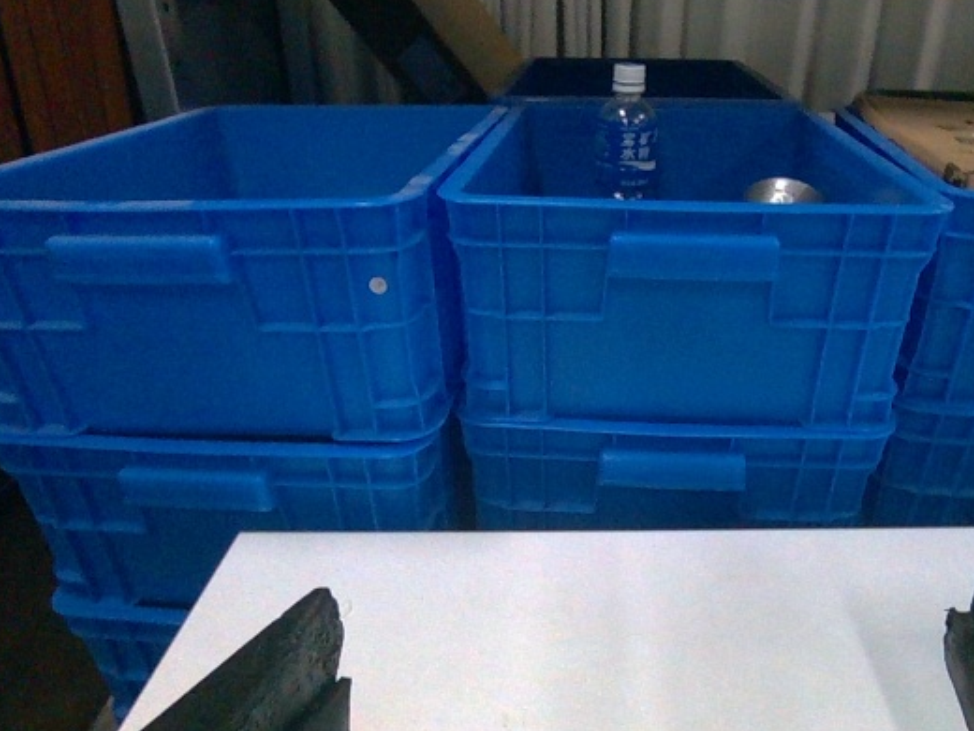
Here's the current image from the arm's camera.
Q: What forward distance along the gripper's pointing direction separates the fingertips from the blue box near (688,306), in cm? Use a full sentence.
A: In the pointing direction, the distance still to close between the jaws and the blue box near (688,306) is 38.4 cm.
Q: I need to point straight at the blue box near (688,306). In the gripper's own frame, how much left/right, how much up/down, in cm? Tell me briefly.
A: Move 5.6 cm right and 11.1 cm down.
